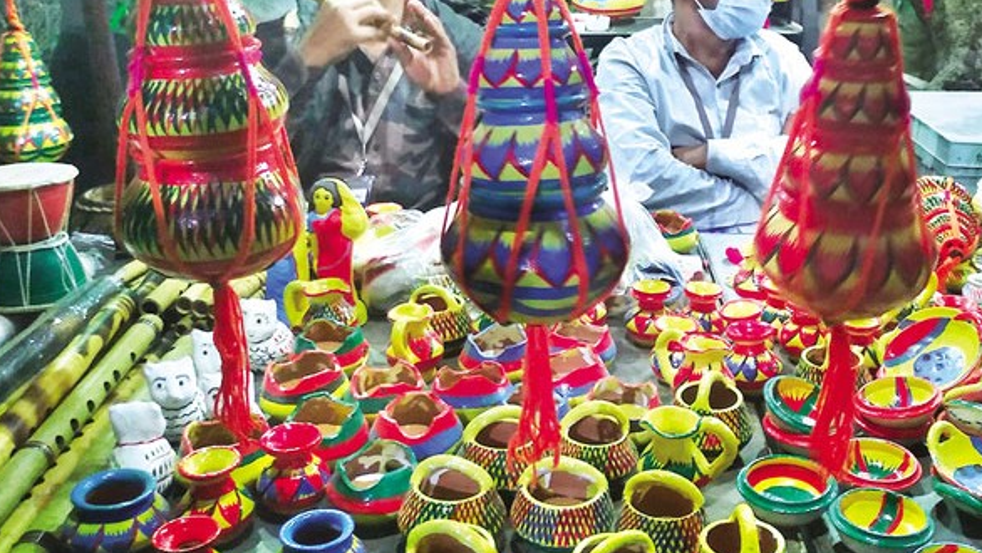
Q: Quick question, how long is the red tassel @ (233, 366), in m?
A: Around 0.12m
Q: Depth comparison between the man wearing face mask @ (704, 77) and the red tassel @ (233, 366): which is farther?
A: The man wearing face mask
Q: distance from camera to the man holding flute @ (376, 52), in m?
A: Around 2.24m
